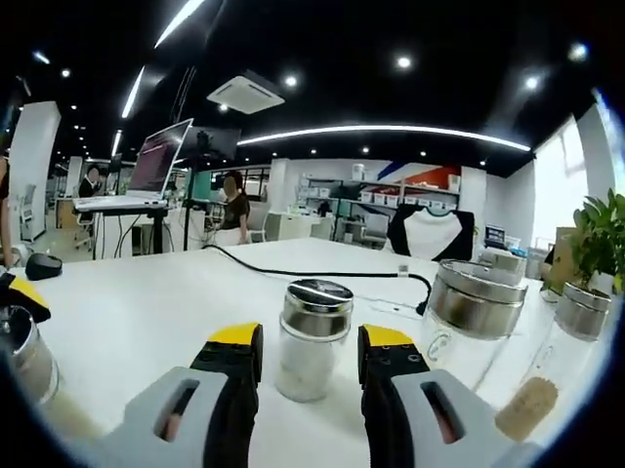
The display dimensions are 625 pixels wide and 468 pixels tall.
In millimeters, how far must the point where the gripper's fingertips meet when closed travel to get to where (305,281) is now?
31

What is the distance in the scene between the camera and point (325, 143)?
17.040 ft

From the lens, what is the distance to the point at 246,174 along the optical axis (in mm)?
5492

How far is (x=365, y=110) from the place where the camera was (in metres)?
3.24

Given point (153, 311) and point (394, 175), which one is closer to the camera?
point (153, 311)

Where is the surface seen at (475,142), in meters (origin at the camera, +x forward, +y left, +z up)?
(3.078, -3.576, 1.991)

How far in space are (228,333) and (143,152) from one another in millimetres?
813

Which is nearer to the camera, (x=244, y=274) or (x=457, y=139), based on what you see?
(x=244, y=274)

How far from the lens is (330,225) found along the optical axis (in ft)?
13.79

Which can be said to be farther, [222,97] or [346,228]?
[346,228]

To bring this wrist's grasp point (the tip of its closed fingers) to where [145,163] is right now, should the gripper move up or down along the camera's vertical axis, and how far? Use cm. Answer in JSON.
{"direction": "up", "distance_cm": 29.3}

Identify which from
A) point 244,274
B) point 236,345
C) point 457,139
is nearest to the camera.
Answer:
point 236,345

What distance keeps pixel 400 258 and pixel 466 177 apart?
459.9cm

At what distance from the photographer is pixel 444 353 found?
0.07 metres

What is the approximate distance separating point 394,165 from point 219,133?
443.6 centimetres

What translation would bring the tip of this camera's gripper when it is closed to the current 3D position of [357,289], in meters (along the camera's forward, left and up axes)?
(0.260, -0.082, -0.052)

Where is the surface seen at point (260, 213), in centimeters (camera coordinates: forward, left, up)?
(233.9, 58.2, 24.6)

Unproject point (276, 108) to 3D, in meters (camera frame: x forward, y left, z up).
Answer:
(3.482, 0.661, 2.473)

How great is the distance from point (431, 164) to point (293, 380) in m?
5.42

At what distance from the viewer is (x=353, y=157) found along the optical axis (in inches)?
203.29

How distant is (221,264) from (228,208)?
182.2 centimetres

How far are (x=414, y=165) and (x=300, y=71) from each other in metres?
3.60

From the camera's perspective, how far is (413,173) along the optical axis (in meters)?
4.52

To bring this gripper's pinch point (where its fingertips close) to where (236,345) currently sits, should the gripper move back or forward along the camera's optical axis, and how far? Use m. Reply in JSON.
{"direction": "back", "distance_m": 0.050}

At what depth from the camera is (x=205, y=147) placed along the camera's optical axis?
5.157 feet

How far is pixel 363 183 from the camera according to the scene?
195.17 inches

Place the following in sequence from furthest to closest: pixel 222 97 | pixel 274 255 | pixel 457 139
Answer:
pixel 457 139 → pixel 222 97 → pixel 274 255
